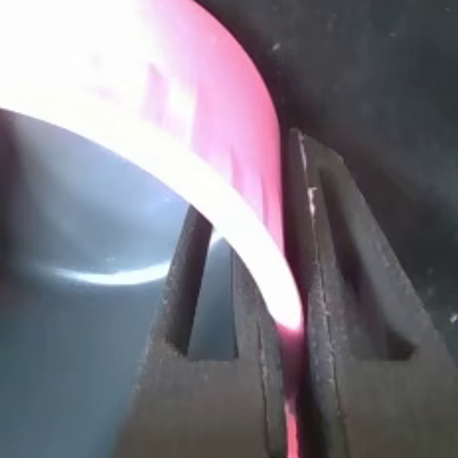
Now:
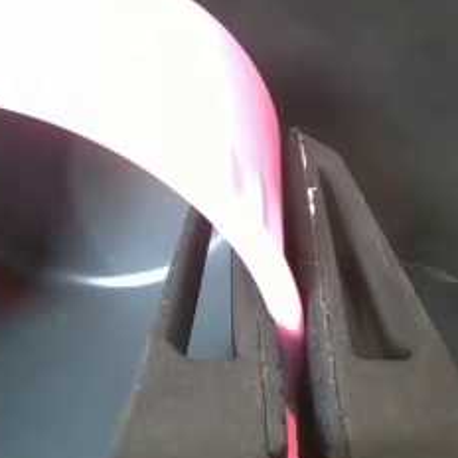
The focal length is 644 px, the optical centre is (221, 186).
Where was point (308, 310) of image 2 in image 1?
on the gripper
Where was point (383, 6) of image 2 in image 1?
out of view
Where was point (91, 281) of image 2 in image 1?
moved
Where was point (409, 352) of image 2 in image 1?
on the gripper
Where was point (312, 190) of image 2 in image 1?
on the gripper
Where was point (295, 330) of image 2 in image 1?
on the gripper
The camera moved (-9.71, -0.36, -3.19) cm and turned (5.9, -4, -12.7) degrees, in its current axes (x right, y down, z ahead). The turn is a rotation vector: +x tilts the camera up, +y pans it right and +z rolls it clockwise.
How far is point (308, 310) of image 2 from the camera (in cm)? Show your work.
Match in image 1: it moves with the camera, so can't triangulate
Depth by eye ~ 7.1 cm
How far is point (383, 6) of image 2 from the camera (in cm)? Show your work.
Match in image 1: out of view, so can't triangulate
Depth by eye ~ 15.9 cm
